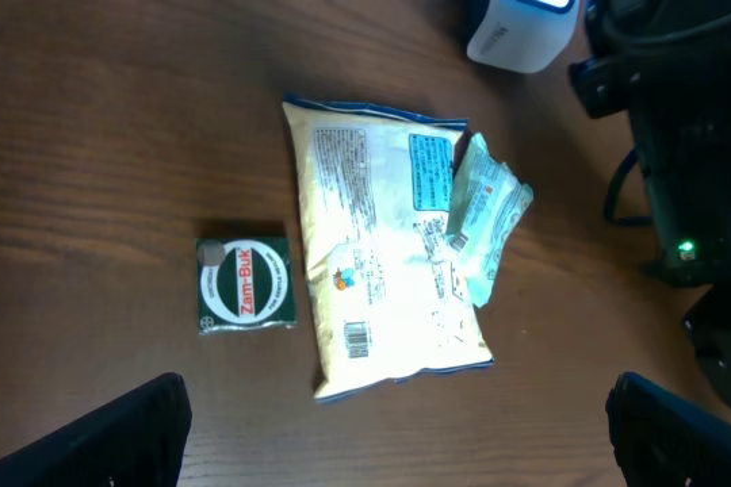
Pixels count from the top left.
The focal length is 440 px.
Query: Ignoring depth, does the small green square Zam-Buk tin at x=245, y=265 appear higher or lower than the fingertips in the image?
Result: Higher
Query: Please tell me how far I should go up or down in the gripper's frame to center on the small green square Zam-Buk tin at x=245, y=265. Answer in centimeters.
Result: Down: 7.0 centimeters
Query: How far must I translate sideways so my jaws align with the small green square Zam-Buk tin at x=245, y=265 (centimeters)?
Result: Left: 10.0 centimeters
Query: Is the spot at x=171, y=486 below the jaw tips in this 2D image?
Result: Yes
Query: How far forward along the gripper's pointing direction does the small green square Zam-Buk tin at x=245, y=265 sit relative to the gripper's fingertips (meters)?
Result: Approximately 0.186 meters
